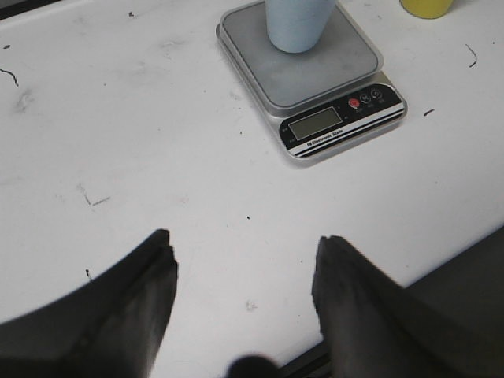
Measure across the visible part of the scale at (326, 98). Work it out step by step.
Physical span ~ 14.7 cm
Edges: (256, 102), (366, 36)
Span in the image = sqrt((366 - 256)**2 + (102 - 36)**2) = 128 px
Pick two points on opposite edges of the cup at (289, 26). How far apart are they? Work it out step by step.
Physical span ~ 5.8 cm
Edges: (267, 26), (324, 26)
Span in the image = 324 - 267 = 57 px
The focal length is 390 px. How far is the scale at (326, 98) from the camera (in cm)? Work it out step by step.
Distance from the camera = focal length * physical span / span in the image = 390 * 14.7 / 128 = 44.8 cm
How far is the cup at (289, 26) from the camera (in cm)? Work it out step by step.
Distance from the camera = focal length * physical span / span in the image = 390 * 5.8 / 57 = 39.7 cm
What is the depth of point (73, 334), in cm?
6.6
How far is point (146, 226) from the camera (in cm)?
36.6
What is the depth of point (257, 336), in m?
0.33
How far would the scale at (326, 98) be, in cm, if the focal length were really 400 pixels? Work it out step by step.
Distance from the camera = focal length * physical span / span in the image = 400 * 14.7 / 128 = 45.9 cm
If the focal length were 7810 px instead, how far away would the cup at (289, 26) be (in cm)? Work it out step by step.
Distance from the camera = focal length * physical span / span in the image = 7810 * 5.8 / 57 = 794.7 cm
